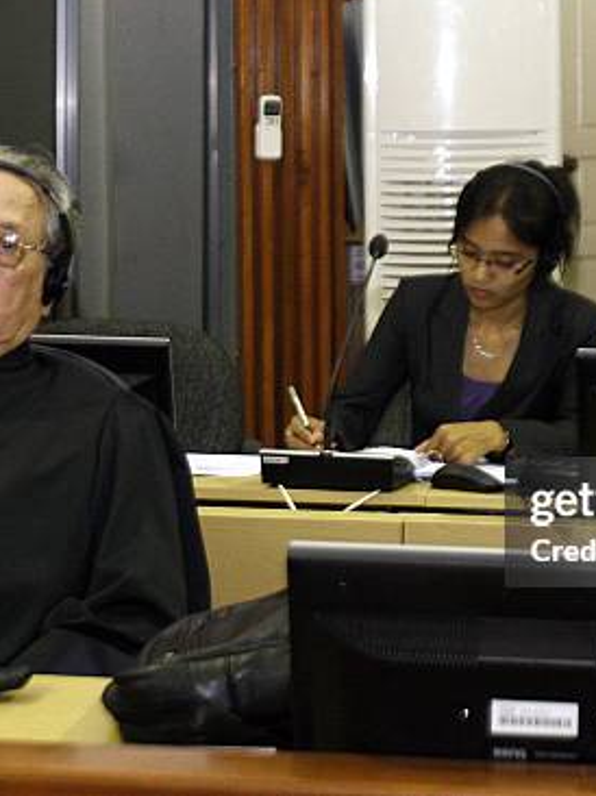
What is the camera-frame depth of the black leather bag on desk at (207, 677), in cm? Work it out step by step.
Edge pixels: (103, 692), (291, 692)
Physical size parallel to the image plane ≈ 17.3 cm
Size in the image = 291 − 103 = 188 px
Focal length ≈ 2080 px
Distance = focal length × physical size ÷ size in the image = 2080 × 17.3 ÷ 188 = 191.4 cm
